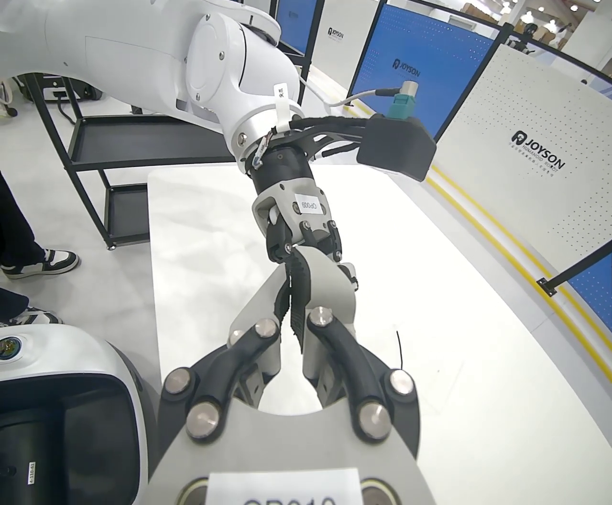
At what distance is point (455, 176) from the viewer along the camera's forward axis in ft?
5.472

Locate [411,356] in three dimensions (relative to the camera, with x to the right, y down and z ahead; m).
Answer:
(0.158, 0.151, 0.325)

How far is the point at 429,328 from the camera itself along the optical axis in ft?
1.184

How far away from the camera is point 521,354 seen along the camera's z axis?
0.372 meters

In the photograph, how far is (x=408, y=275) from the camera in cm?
42.0

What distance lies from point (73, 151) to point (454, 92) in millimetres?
2038

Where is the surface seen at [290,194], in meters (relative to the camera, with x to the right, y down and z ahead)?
(-0.007, -0.042, 0.183)

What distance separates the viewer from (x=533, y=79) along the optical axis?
3.818 ft

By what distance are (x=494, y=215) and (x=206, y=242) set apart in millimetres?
1923

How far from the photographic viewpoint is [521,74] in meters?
1.199

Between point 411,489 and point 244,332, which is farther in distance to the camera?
point 244,332

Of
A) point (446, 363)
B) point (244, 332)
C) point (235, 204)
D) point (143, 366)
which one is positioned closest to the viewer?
point (244, 332)

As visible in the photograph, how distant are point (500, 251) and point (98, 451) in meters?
2.110

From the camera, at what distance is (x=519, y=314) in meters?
1.289

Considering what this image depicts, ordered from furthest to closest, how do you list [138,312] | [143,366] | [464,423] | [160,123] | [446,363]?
[160,123] → [138,312] → [143,366] → [446,363] → [464,423]

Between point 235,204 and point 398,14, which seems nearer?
point 235,204

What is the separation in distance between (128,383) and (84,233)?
2.235ft

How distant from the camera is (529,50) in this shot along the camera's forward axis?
1175 mm

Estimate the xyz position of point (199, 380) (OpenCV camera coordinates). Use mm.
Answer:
(-30, 40, 70)

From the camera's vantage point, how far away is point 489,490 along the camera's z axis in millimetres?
240

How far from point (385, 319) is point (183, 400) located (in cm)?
33.7

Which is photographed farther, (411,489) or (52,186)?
(52,186)

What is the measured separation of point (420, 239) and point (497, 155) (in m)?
1.498
